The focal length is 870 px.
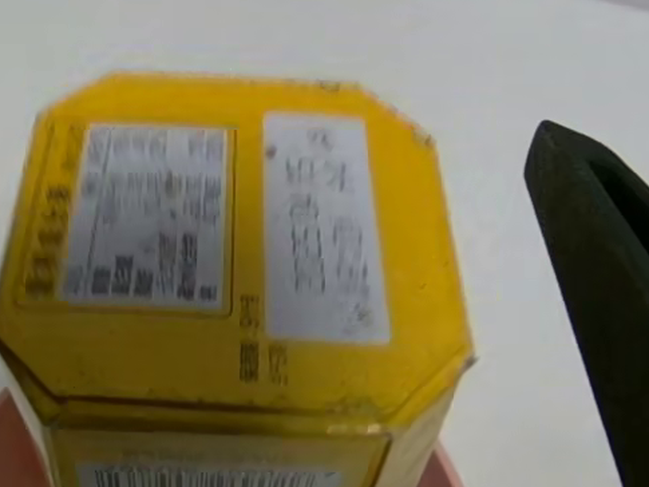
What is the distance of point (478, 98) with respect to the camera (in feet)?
1.43

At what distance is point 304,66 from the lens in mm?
434

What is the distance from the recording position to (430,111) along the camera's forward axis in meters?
0.43

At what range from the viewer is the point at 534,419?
0.36 meters

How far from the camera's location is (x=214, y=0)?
0.45 metres

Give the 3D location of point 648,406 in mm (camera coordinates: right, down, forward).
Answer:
(31, 16, 93)

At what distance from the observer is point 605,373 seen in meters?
0.10

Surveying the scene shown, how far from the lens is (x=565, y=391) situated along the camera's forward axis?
36.4 cm

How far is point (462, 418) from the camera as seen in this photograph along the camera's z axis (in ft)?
1.15

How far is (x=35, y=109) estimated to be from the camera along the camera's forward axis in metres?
0.40
